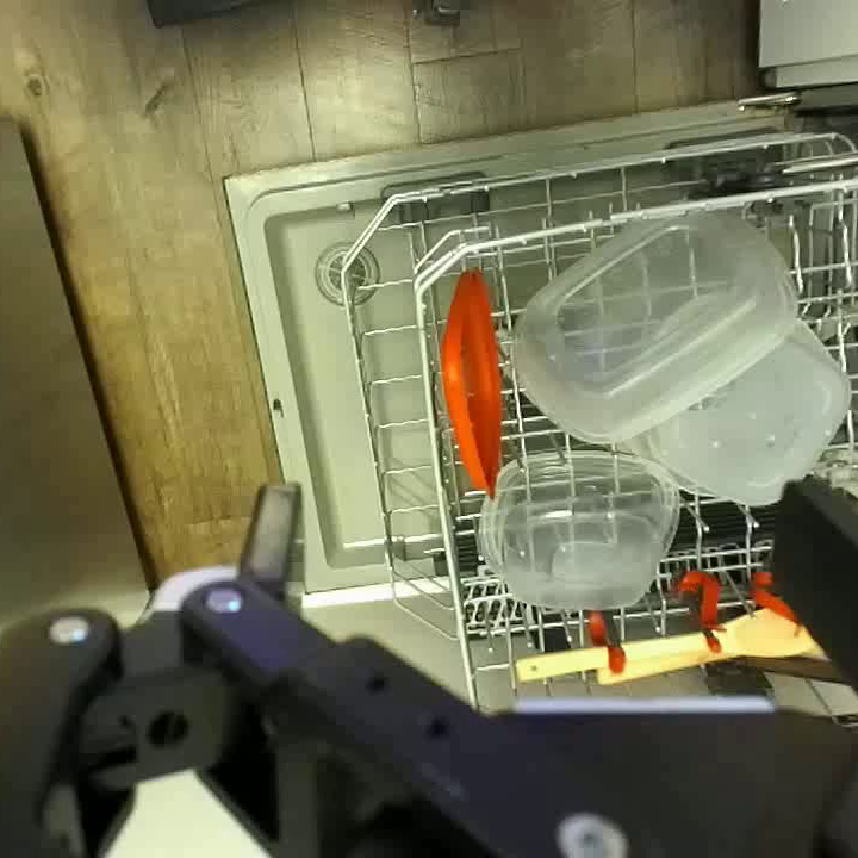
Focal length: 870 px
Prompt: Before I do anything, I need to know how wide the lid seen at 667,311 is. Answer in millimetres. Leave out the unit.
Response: 145

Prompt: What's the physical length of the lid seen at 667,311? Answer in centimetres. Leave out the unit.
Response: 21.6

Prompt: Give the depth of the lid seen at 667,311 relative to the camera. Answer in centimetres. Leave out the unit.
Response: 69.1

